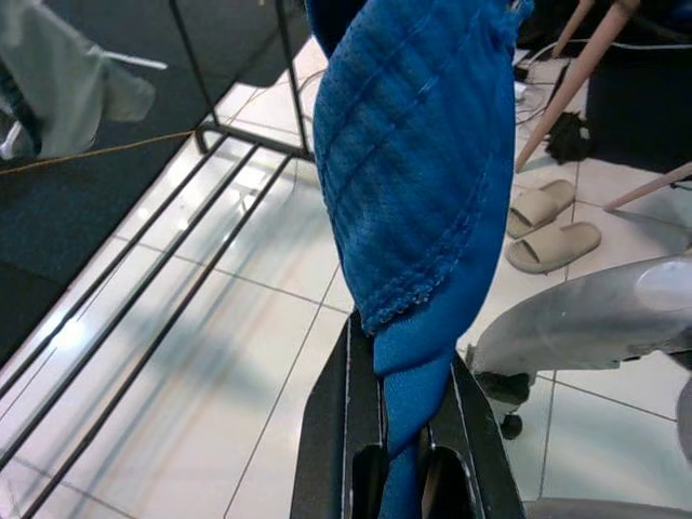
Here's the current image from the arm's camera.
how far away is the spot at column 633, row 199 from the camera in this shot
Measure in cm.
105.5 centimetres or so.
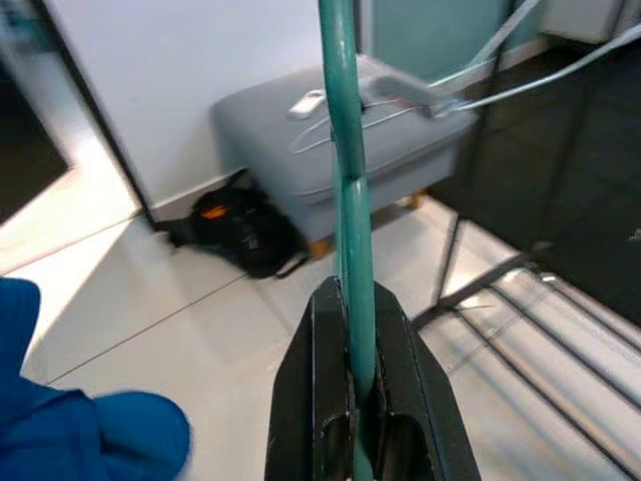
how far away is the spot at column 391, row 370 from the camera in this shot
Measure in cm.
7.1 centimetres or so.
